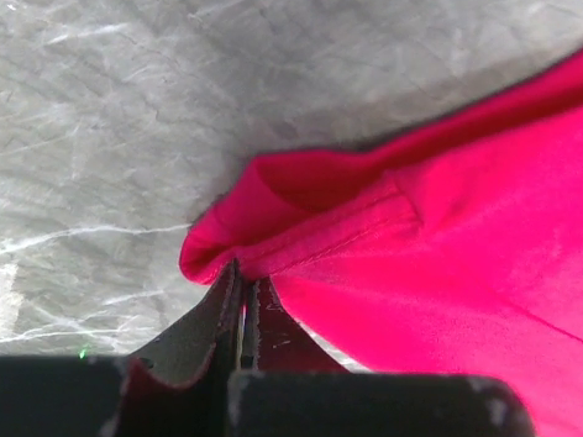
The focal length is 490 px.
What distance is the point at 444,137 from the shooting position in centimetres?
13.2

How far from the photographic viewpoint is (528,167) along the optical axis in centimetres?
13.9

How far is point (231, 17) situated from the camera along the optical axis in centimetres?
10.3

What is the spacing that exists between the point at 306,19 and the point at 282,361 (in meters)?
0.072

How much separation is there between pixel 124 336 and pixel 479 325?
158mm

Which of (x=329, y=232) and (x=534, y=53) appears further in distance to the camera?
(x=329, y=232)

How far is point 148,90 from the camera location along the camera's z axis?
0.382 feet

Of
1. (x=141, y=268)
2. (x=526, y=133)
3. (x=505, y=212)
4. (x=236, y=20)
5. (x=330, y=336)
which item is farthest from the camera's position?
(x=330, y=336)

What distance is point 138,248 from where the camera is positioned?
6.55 inches

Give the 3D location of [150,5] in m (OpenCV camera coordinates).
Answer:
(-0.030, -0.045, 0.100)

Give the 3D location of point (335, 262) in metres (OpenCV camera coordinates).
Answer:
(0.015, 0.015, 0.168)

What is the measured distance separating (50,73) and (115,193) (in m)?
0.043

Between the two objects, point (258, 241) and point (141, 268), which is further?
point (141, 268)

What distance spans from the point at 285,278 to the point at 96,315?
8.8 cm

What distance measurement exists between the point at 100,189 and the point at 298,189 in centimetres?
5.9

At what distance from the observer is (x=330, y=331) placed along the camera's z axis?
198mm

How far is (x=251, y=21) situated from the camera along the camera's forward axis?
0.343 ft

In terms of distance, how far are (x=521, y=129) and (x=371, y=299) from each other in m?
0.084

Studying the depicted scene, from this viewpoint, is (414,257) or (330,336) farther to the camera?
(330,336)

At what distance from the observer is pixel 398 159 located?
13.7cm

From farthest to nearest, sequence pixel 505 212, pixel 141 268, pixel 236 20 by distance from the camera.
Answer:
pixel 141 268
pixel 505 212
pixel 236 20

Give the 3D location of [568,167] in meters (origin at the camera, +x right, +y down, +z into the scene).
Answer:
(0.079, -0.015, 0.141)

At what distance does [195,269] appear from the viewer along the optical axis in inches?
6.57
